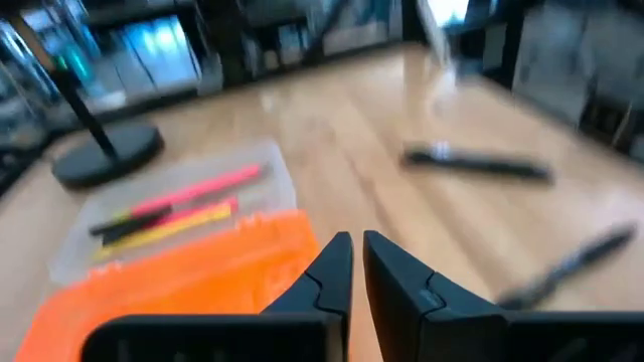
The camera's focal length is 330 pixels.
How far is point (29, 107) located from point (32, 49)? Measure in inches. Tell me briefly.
Straight line: 163.1 inches.
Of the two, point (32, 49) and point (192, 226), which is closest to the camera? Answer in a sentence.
Point (192, 226) is closest.
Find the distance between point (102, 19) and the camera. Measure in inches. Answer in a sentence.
It's about 39.0 inches away.
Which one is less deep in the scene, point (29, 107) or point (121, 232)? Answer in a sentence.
That would be point (121, 232).
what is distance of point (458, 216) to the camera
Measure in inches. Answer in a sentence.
It's 11.4 inches away.
